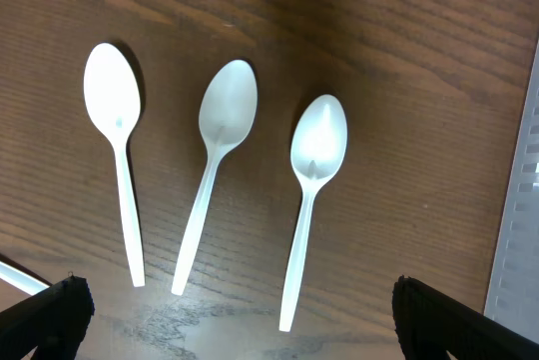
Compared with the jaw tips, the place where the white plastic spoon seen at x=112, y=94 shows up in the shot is higher.
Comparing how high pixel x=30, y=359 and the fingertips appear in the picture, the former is lower.
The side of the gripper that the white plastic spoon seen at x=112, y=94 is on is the left.
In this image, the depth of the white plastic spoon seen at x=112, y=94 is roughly 22.2 cm.
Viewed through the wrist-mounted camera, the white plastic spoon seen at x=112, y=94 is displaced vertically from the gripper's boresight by 2.7 cm up.
